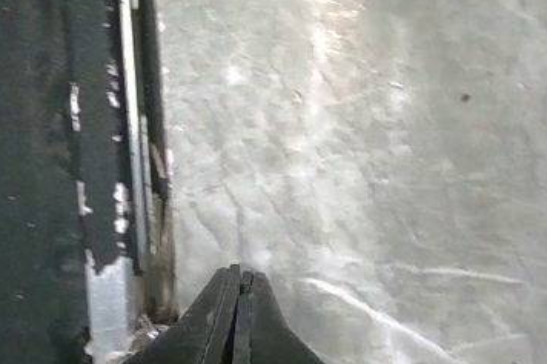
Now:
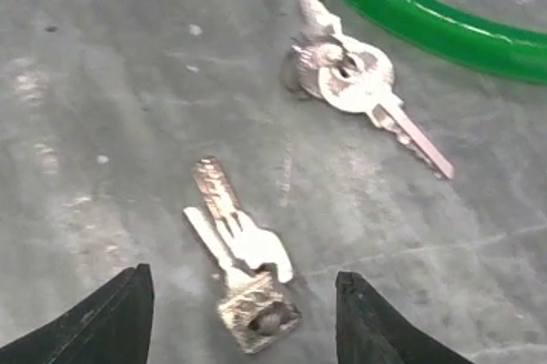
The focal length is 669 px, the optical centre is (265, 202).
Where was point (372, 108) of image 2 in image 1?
out of view
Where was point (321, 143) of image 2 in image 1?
out of view
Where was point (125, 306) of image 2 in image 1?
on the gripper
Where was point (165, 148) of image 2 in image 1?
out of view
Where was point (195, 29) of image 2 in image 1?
out of view
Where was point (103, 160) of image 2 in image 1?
out of view
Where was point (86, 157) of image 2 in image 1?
out of view
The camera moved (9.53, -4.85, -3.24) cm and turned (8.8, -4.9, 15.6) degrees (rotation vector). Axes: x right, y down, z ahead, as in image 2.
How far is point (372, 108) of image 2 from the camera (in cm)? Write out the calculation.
In image 1: out of view, so can't triangulate
Depth by eye: about 17.8 cm
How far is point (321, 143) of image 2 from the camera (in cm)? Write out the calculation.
In image 1: out of view, so can't triangulate
Depth by eye: about 18.1 cm
